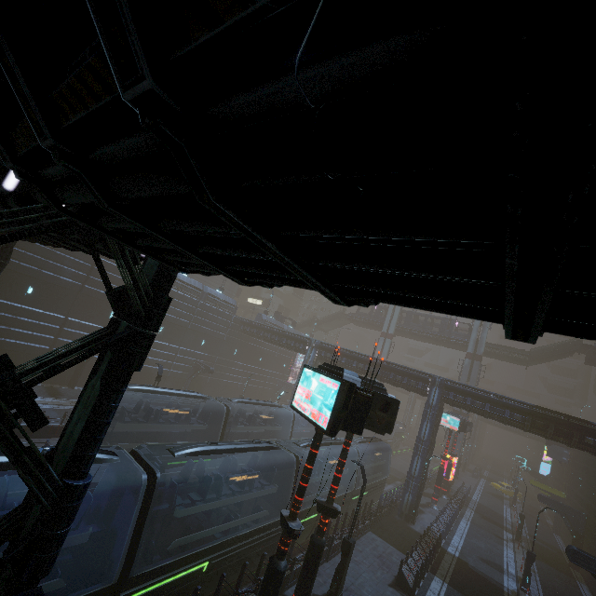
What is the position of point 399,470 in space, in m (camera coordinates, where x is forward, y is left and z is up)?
(44.59, -15.12, -25.85)

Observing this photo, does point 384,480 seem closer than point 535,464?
Yes

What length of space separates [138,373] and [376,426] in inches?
1183

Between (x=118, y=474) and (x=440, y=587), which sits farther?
(x=440, y=587)

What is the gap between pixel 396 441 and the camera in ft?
171

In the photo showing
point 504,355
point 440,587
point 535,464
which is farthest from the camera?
point 535,464

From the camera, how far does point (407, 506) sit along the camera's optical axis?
80.8ft

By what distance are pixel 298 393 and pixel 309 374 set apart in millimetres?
782

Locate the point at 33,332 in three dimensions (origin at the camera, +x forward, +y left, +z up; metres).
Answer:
(24.94, 22.09, -2.92)

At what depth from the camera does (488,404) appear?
2403 centimetres

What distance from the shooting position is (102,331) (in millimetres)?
5141

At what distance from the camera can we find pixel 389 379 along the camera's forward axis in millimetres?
29438

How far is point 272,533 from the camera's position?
550 inches

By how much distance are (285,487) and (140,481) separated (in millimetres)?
8406

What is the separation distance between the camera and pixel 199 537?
35.0 ft

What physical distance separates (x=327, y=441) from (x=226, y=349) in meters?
25.6

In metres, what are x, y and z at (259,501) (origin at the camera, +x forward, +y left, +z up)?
(15.62, 2.03, -10.67)

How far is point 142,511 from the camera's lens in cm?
903

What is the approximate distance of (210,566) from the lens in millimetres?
11055

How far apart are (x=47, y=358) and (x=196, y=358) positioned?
117ft

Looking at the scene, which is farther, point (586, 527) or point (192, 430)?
point (586, 527)

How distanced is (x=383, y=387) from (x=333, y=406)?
3.74 m

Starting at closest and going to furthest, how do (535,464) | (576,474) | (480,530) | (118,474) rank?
(118,474)
(480,530)
(576,474)
(535,464)
